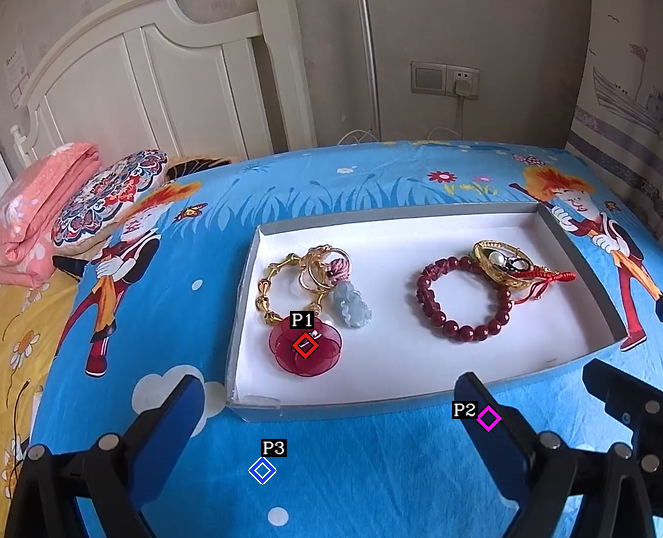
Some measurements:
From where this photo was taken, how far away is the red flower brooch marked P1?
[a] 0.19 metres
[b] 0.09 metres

a

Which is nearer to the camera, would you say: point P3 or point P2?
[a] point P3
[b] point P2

b

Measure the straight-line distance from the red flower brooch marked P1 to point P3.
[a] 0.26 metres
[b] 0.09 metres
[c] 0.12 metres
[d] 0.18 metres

b

